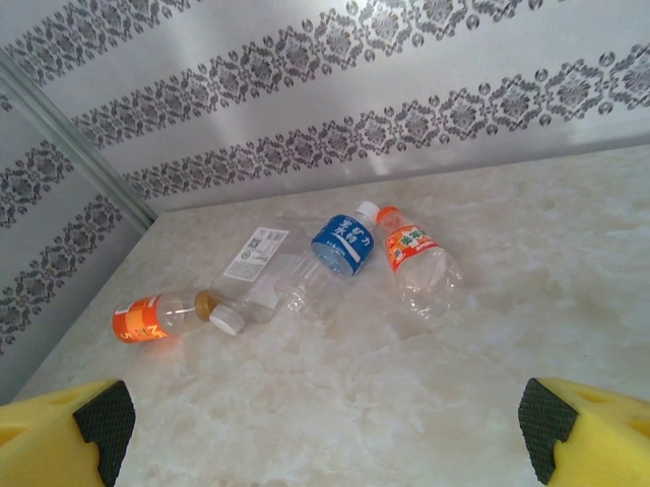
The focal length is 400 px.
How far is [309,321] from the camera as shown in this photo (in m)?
0.467

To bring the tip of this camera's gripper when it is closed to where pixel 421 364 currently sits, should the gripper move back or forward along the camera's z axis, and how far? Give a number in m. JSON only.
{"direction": "forward", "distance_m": 0.277}

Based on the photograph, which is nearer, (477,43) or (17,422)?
(17,422)

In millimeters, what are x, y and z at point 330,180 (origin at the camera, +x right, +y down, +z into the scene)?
(9, -110, 648)

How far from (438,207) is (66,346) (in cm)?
62.7

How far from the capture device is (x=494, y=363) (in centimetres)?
34.2

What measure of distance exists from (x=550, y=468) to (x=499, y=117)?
0.480m

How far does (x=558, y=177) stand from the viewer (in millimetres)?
454

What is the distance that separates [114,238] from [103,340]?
0.283 metres

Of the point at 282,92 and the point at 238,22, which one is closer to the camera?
the point at 238,22

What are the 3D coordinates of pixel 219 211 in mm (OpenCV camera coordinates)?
(-198, -68, 750)

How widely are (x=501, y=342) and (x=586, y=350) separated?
0.064m

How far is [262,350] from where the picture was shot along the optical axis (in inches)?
18.33

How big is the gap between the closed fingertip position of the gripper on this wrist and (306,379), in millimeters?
335

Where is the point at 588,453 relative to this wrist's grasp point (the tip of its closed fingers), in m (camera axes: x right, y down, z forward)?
(0.047, 0.002, -0.022)

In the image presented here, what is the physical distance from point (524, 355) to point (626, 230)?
0.533 ft

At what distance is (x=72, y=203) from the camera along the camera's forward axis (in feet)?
2.514

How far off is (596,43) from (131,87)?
2.075 feet

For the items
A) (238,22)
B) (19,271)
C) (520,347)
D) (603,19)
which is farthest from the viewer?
(19,271)

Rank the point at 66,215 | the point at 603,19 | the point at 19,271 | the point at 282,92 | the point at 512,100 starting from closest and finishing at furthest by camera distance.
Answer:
the point at 603,19 → the point at 512,100 → the point at 282,92 → the point at 19,271 → the point at 66,215

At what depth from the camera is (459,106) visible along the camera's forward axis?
49.0 centimetres

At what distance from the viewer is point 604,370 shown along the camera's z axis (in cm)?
30.2

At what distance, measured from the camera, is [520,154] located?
0.510 meters

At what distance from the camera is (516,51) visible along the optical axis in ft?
1.396

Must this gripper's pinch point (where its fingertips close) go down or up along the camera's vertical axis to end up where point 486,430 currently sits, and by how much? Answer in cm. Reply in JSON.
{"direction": "down", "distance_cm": 10.7}

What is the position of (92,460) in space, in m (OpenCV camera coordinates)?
(-0.047, 0.043, 0.080)

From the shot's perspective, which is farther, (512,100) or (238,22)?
(238,22)
